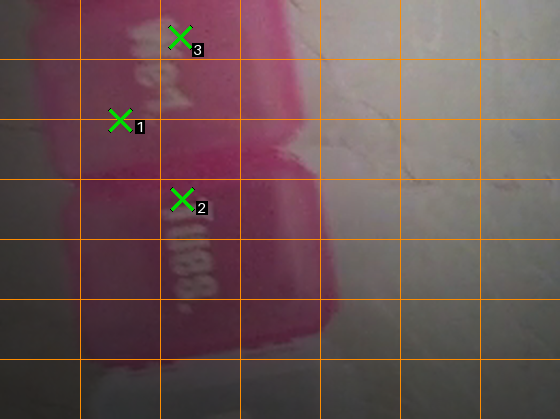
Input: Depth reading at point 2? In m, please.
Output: 0.126 m
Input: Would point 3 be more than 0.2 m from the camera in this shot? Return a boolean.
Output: False
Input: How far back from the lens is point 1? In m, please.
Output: 0.126 m
